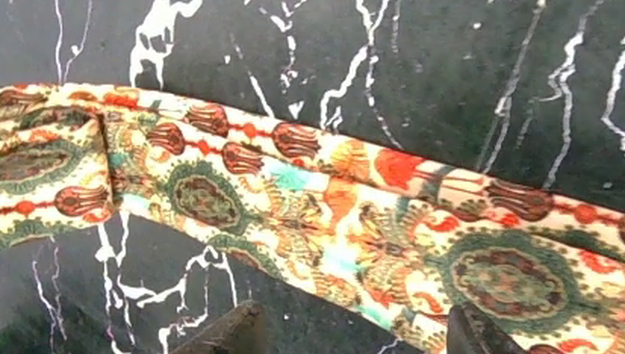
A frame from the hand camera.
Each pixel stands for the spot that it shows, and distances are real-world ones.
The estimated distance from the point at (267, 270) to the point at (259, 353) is 8.2 centimetres.
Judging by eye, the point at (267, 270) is 22.7 centimetres from the camera.
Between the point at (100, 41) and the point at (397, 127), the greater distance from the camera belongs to the point at (100, 41).
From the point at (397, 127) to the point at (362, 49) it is 2.4 centimetres.
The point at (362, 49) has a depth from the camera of 19.1 centimetres.
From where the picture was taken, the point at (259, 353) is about 14.4 centimetres away.
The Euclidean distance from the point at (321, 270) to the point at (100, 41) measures 12.0 centimetres.
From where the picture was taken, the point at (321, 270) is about 21.1 centimetres away.
